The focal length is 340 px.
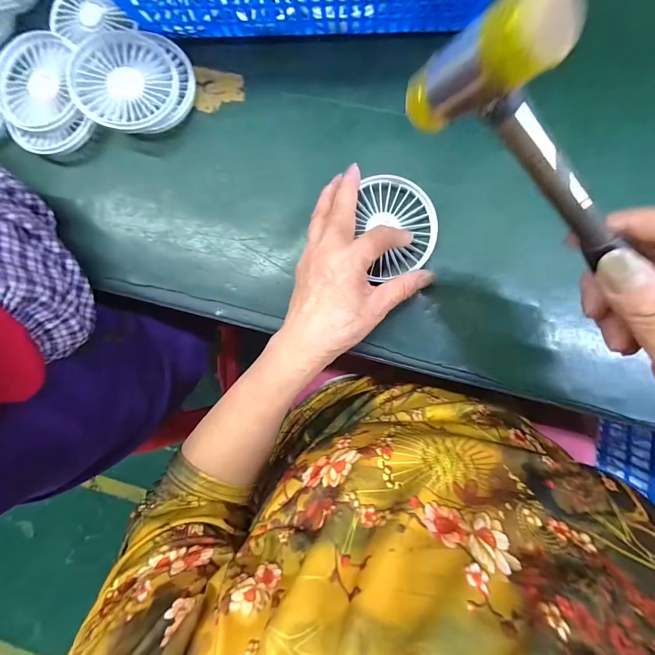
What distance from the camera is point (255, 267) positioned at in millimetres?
309

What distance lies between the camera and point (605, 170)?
1.380 ft

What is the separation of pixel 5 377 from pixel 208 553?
189 mm

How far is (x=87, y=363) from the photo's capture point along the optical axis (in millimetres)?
386

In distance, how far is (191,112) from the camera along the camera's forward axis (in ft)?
1.04

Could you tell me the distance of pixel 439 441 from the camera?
9.12 inches

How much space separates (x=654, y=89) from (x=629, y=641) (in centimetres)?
49.2

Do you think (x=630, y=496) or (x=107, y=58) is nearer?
(x=630, y=496)

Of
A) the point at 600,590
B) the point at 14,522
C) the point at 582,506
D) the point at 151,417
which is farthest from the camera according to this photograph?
the point at 14,522

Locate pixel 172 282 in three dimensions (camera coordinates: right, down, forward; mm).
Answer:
(-149, -43, 321)

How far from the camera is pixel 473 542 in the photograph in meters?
0.17

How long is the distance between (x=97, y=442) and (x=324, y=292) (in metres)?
0.35

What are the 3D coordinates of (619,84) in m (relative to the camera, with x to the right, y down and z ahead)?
(0.324, -0.270, 0.373)

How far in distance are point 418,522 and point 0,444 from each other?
0.36 metres

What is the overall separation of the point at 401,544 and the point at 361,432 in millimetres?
83

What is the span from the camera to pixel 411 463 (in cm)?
21.6

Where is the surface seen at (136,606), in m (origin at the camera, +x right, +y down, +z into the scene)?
(-0.102, 0.149, 0.179)

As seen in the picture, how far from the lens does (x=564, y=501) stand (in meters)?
0.20

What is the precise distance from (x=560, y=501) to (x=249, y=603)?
0.18 meters

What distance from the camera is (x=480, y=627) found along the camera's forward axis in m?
0.14

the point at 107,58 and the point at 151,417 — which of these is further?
the point at 151,417

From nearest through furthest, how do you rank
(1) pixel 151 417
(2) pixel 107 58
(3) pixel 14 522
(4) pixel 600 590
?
(4) pixel 600 590, (2) pixel 107 58, (1) pixel 151 417, (3) pixel 14 522
